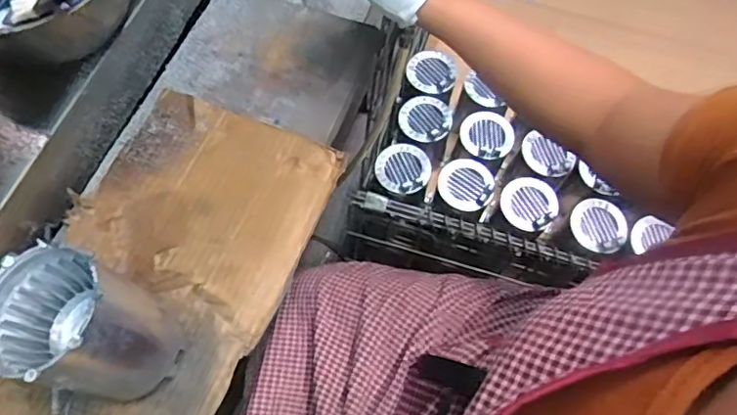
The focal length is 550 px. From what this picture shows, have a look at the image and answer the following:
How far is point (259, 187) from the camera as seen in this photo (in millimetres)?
533

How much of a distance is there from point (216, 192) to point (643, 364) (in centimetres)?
39.5

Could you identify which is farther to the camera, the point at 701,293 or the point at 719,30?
the point at 719,30

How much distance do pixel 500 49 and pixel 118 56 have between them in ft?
1.232

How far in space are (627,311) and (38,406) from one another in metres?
0.452

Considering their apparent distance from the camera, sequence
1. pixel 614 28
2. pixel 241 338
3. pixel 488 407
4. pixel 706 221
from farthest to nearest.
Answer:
pixel 614 28
pixel 241 338
pixel 488 407
pixel 706 221

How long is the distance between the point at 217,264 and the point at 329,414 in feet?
0.736

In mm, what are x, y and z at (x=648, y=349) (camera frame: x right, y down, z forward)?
(133, 68, 263)

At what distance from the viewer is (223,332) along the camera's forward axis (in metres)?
0.473

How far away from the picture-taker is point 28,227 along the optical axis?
511 millimetres

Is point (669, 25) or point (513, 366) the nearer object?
point (513, 366)

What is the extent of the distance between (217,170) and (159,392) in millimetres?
208

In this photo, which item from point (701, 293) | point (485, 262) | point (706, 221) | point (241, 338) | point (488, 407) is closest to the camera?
point (701, 293)

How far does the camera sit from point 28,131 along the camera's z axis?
19.68 inches

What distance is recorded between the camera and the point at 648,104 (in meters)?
0.440

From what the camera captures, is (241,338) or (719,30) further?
(719,30)

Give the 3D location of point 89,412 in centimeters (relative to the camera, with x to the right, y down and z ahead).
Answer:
(-22.9, 16.8, 45.2)

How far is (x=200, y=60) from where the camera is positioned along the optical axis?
606mm

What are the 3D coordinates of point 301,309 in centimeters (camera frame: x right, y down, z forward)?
(-8.4, 12.9, 69.4)

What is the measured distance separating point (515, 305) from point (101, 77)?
1.574ft

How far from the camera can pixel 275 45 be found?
0.607m

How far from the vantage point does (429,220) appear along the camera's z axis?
0.866 m

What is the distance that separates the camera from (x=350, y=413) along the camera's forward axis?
1.939 ft
